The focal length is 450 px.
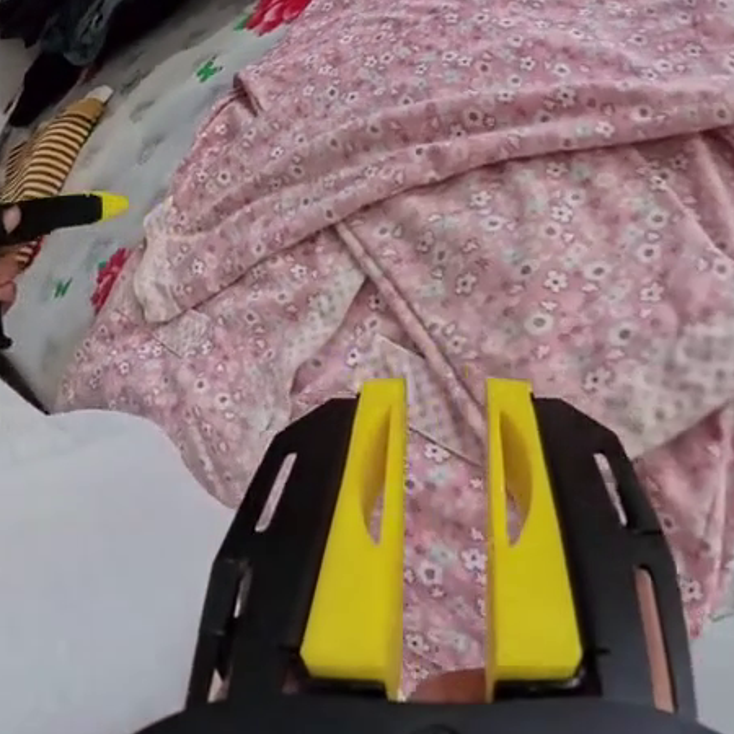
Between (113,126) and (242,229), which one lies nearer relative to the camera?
(242,229)

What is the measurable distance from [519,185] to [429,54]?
0.151 m

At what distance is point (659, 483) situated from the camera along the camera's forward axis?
177mm

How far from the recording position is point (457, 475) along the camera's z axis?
0.751 ft

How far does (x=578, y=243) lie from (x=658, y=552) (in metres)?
0.199

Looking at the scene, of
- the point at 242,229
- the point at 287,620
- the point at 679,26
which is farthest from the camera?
the point at 242,229

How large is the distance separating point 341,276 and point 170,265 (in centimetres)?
19.3

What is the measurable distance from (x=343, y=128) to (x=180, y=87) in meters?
0.370

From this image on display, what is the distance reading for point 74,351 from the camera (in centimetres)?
45.9

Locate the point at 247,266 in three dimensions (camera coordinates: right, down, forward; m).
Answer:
(-0.092, -0.076, 0.341)

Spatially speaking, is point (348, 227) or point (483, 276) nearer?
point (483, 276)

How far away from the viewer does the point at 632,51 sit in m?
0.232

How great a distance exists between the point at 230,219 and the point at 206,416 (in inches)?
6.44

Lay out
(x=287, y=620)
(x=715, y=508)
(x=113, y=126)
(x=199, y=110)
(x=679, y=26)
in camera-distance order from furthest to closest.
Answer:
(x=113, y=126), (x=199, y=110), (x=679, y=26), (x=715, y=508), (x=287, y=620)

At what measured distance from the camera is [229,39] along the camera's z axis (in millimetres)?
513

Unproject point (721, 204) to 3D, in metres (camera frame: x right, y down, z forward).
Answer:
(0.190, -0.092, 0.193)

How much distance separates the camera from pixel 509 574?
6.6 cm

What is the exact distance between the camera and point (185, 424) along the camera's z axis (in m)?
0.324

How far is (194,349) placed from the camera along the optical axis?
34.4cm

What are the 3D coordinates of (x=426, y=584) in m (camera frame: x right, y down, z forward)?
(0.030, 0.113, 0.220)

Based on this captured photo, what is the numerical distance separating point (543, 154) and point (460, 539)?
0.226 metres

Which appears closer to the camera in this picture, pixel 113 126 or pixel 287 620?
pixel 287 620

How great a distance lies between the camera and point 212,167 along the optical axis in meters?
0.409
